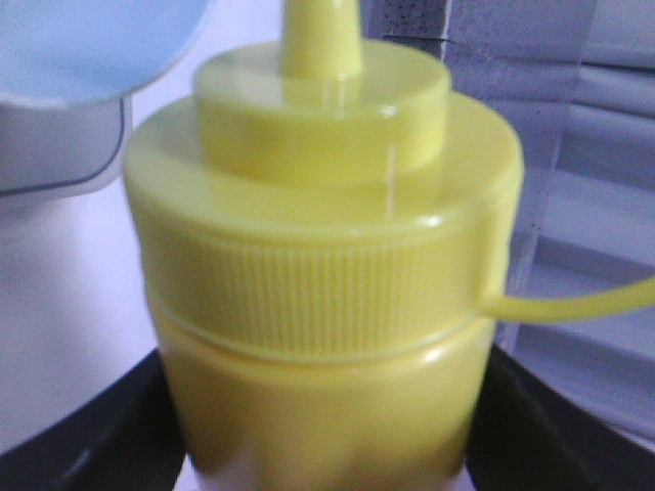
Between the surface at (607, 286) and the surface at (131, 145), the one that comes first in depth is the surface at (131, 145).
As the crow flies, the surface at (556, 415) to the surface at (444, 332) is 0.026 m.
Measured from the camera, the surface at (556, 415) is 0.082 m away.
